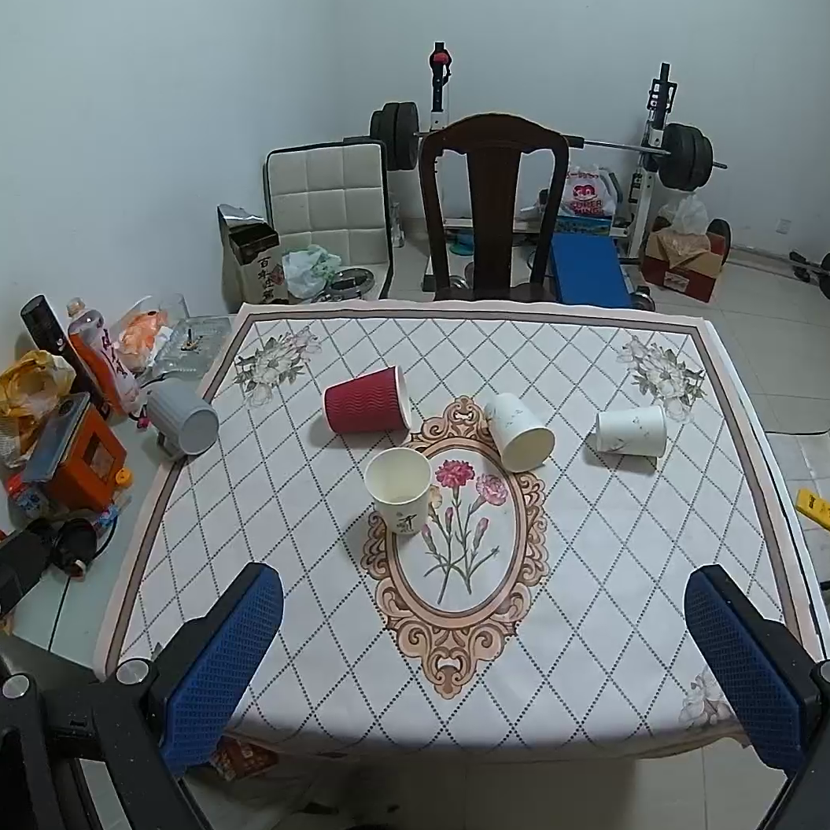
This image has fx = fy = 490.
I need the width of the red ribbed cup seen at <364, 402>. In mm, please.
77 mm
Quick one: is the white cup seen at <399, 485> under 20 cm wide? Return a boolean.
True
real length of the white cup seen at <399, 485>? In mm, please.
97 mm
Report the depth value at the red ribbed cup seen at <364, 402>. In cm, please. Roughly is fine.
60 cm
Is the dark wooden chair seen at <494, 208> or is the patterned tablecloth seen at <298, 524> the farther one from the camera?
The dark wooden chair
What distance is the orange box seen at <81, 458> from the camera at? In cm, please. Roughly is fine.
50 cm
